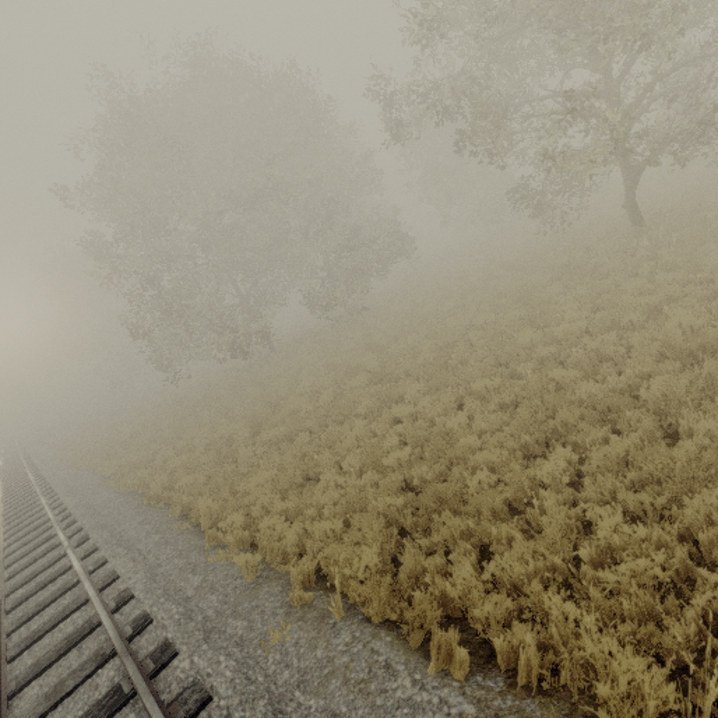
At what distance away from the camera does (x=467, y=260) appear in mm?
27723

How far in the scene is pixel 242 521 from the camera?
28.7ft

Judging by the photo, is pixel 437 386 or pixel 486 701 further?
pixel 437 386

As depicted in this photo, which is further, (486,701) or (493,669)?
(493,669)

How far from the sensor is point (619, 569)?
4.36 meters

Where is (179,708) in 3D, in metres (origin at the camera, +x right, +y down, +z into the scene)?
(-1.98, 3.85, 5.00)

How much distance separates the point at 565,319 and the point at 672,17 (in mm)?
7182

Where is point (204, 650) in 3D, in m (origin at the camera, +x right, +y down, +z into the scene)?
(-1.99, 3.74, 5.82)

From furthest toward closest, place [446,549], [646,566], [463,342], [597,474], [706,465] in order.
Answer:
1. [463,342]
2. [446,549]
3. [597,474]
4. [706,465]
5. [646,566]

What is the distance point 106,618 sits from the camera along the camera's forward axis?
7133 millimetres

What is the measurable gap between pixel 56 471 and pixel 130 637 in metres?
22.3

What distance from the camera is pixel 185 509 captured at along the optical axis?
38.0ft

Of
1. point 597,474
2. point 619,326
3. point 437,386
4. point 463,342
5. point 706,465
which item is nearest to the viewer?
point 706,465

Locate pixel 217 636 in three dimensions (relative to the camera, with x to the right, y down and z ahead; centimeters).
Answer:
(-190, 372, 607)

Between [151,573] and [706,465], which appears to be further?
[151,573]

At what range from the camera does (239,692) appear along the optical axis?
4948 mm

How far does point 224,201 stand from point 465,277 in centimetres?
1491

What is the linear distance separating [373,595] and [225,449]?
406 inches

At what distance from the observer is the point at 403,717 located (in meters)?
4.04

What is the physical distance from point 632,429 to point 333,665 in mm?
5264

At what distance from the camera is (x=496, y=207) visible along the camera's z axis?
1307 inches

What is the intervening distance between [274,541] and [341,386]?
7224 mm
